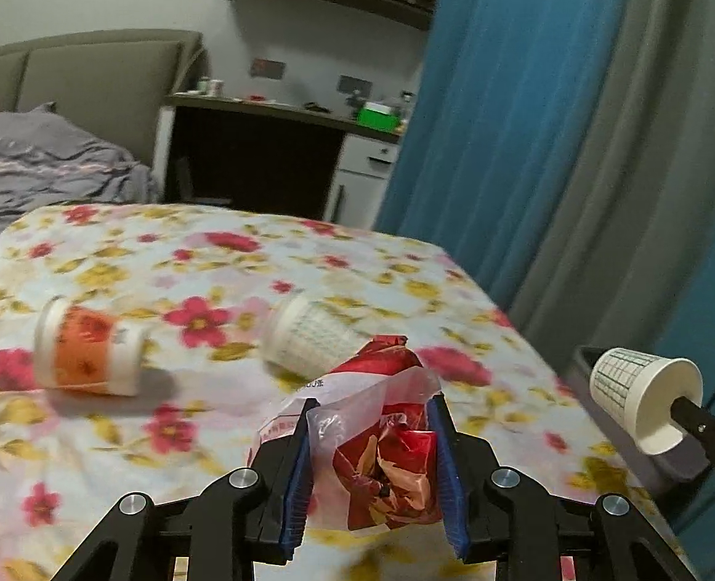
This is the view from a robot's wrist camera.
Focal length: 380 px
Seen from the camera, of the flowered bedspread near [72, 479] and the dark desk near [257, 151] the further one is the dark desk.
The extra depth of the spot at pixel [278, 46] over the orange cup near [90, 355] is 54 in.
The spot at pixel [617, 309] has a depth from the camera of 21 in.
Of the spot at pixel [119, 120] and the spot at pixel [309, 259], the one with the larger depth is the spot at pixel [119, 120].
The straight-line distance between the dark desk near [257, 151] and the flowered bedspread near [72, 479] is 60 in.
The estimated depth of the spot at pixel [326, 76] from the camera is 68 in.
Between the spot at pixel [632, 345] and the spot at pixel [95, 105], the one that lies farther from the camera is the spot at pixel [95, 105].
